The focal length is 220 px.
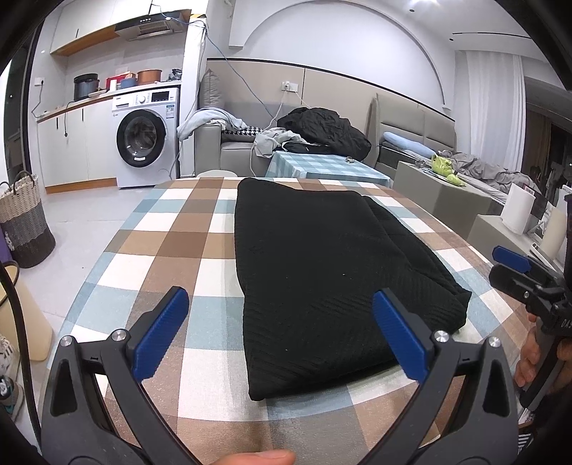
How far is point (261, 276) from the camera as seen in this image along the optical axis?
233 mm

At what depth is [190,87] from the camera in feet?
5.018

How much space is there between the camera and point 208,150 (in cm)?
158.5

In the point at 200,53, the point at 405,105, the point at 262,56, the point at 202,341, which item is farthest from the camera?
the point at 405,105

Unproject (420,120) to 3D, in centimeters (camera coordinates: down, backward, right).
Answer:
(-174.1, -280.6, 234.0)

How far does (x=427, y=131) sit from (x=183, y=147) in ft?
12.037

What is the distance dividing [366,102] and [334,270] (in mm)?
3190

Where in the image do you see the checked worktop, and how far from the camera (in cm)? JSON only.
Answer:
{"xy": [172, 250], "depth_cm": 29.2}

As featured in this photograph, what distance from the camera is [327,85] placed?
7.854ft

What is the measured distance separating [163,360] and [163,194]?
406 millimetres

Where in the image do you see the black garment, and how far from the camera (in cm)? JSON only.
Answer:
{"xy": [322, 279], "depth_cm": 24.0}

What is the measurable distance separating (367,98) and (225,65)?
1969 mm

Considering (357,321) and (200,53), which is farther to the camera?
(200,53)

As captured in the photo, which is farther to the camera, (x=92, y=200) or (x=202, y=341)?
(x=92, y=200)

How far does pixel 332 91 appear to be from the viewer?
2.443 m

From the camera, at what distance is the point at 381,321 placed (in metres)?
0.096

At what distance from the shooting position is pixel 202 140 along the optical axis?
153.6 cm

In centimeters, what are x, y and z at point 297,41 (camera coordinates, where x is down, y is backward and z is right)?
(-230.8, -204.8, 23.3)

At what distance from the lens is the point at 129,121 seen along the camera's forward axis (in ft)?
4.785
